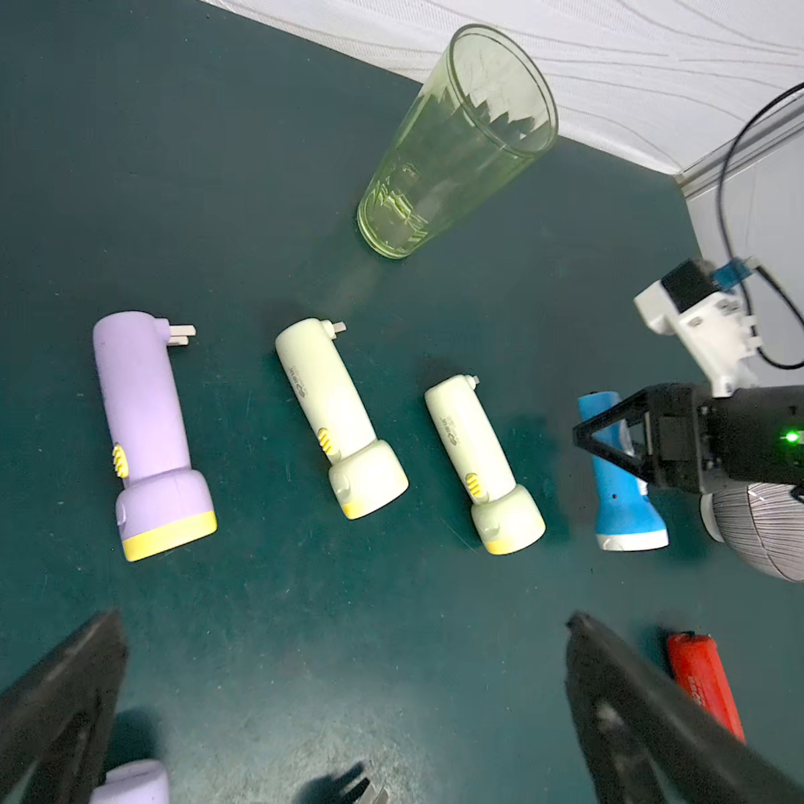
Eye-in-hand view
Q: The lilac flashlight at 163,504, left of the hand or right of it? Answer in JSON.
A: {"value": "left"}
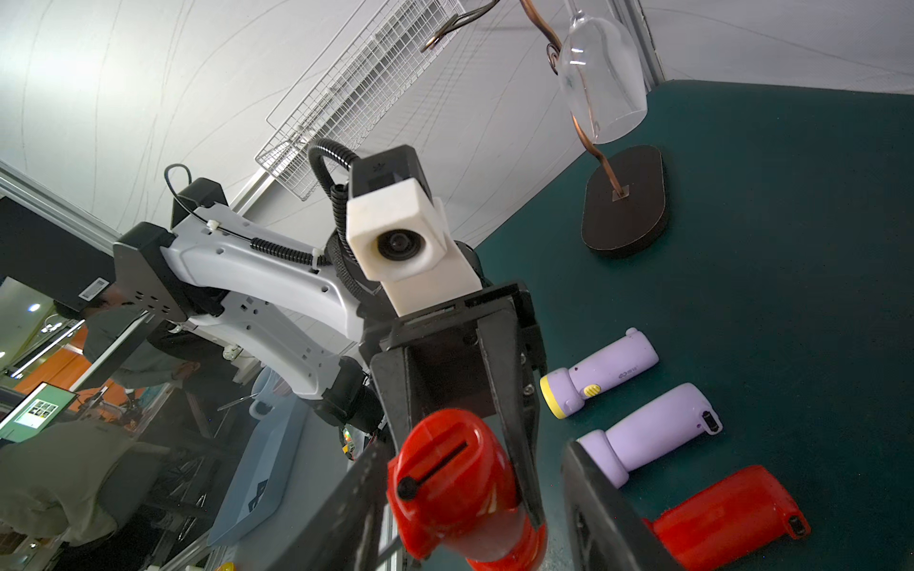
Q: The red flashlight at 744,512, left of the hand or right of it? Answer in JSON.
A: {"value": "right"}
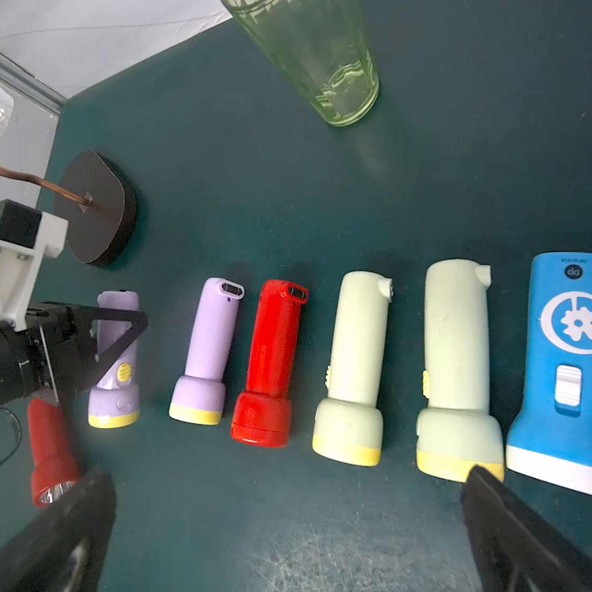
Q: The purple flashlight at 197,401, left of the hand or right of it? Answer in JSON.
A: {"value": "left"}
